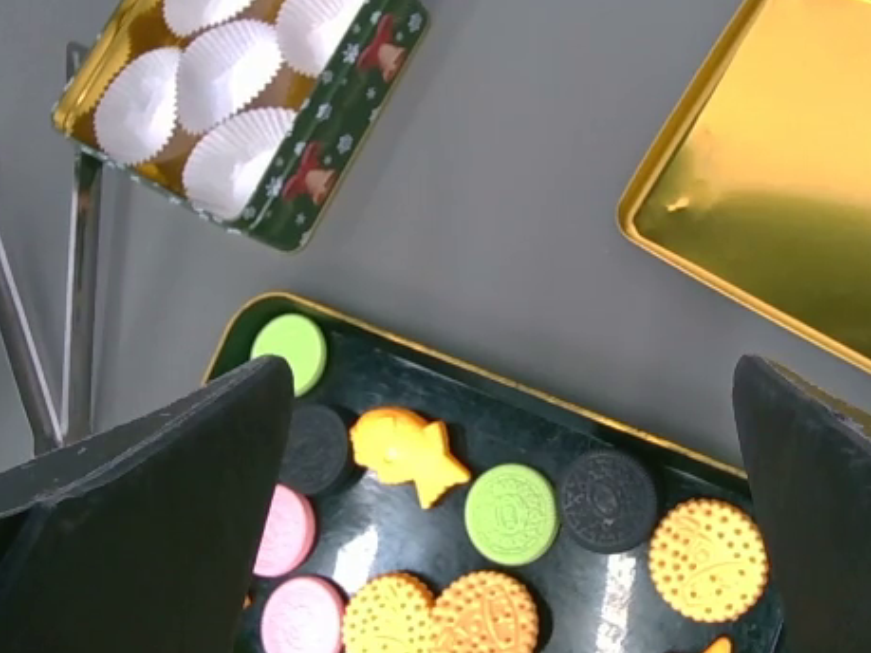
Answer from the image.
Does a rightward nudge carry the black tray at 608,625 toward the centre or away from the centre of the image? Away from the centre.
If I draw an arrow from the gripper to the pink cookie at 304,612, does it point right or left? Left.
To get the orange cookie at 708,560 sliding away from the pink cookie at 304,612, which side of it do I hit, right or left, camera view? Left.
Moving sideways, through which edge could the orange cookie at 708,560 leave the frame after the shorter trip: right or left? Right.
